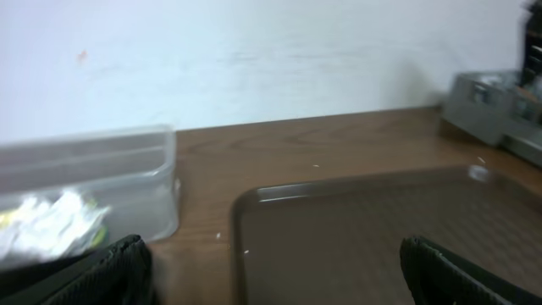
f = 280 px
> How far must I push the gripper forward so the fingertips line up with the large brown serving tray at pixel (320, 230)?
19.1 centimeters.
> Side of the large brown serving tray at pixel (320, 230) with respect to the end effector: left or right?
Right.
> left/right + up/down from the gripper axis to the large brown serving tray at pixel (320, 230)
Right by 5.9 centimeters, down by 16.1 centimeters.
